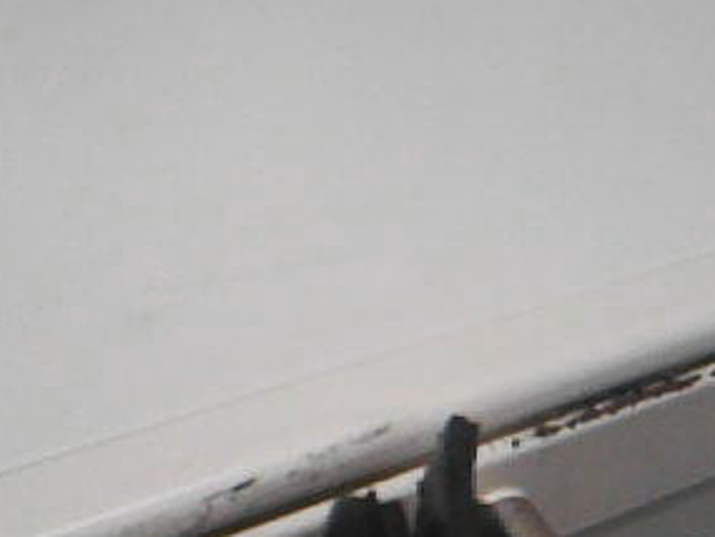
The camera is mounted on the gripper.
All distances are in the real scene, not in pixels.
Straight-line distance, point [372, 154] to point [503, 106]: 3.0 cm.
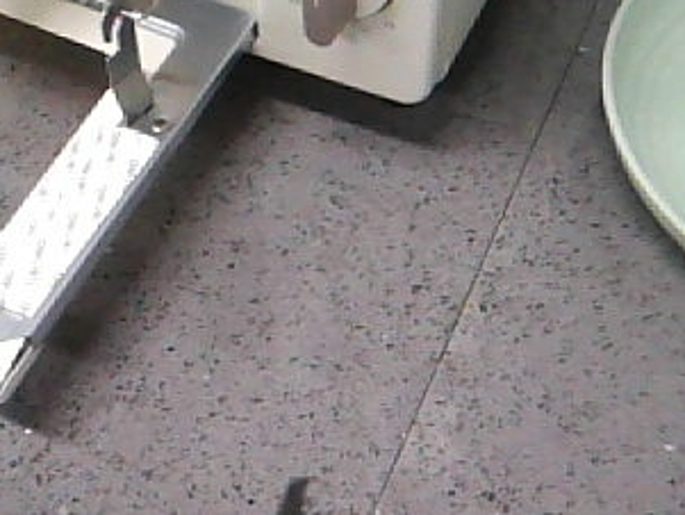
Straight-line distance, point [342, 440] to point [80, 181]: 11.5 cm.
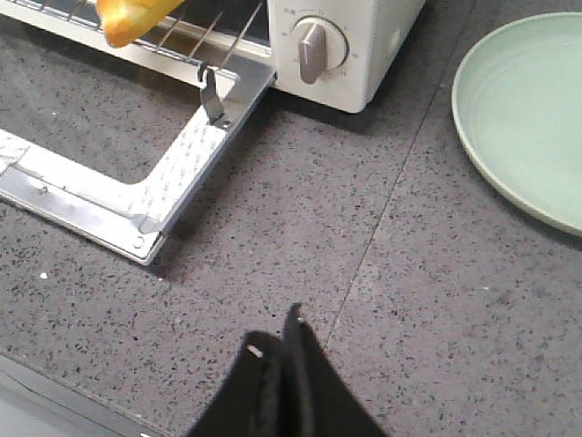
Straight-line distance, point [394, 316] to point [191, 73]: 21.0 cm.
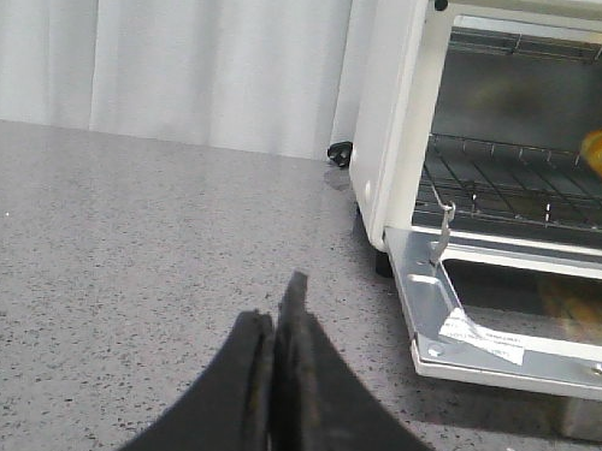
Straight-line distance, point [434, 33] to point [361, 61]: 39.1 cm.
